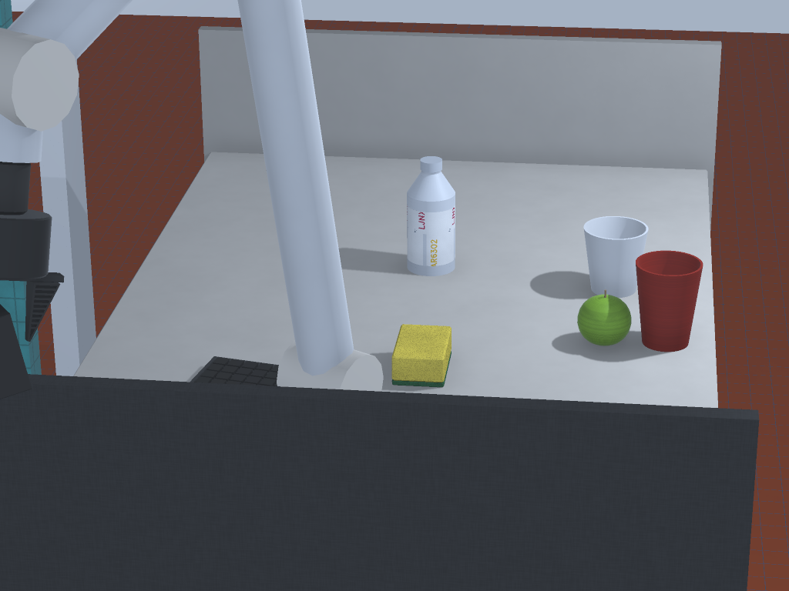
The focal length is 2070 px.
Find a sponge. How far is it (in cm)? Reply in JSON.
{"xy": [421, 355], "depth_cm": 249.2}
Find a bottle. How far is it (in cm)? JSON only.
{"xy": [431, 222], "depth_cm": 278.7}
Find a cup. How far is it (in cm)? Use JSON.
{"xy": [614, 253], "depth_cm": 271.1}
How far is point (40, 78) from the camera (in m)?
1.73
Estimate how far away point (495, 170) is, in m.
3.21
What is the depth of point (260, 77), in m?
2.00
